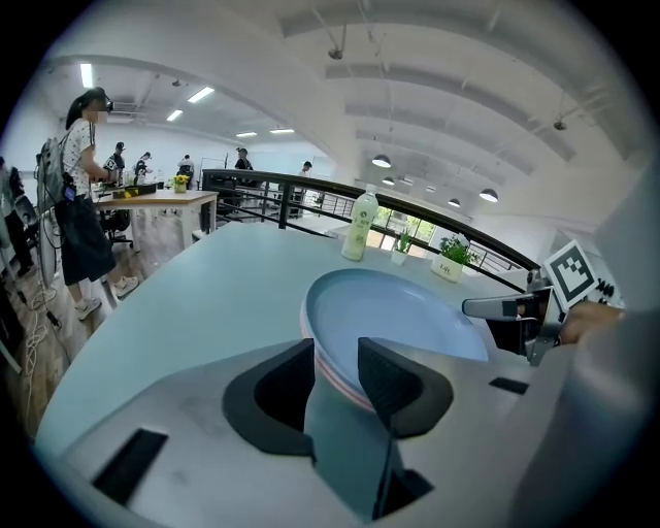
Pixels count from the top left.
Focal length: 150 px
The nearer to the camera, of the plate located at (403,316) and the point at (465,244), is the plate located at (403,316).
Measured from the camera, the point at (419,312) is 19.9 centimeters away.
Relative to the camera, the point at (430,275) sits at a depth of 52.6 centimeters.
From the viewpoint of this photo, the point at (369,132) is 415.1 centimeters away.
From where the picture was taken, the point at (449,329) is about 16.5 centimeters away.
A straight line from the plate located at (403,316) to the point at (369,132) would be 600.2 centimeters long.
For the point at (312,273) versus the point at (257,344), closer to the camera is the point at (257,344).
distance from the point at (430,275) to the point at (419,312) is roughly 40.6 centimeters
